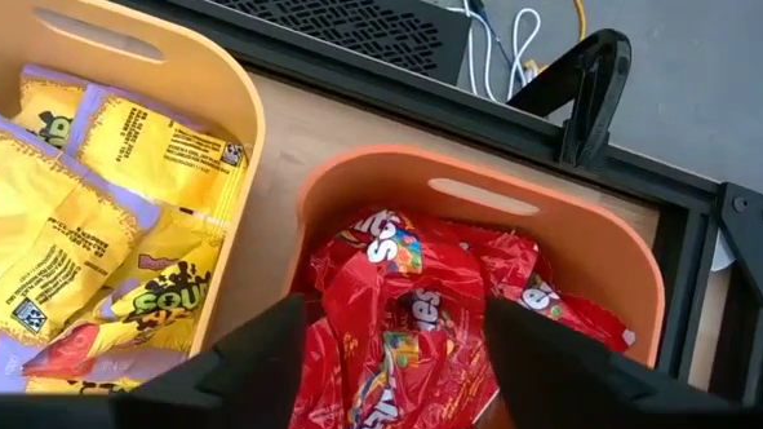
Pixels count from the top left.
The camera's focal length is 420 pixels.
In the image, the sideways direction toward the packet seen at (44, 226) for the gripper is left.
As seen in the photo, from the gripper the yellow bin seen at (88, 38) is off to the left.
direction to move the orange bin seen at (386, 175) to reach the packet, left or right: left
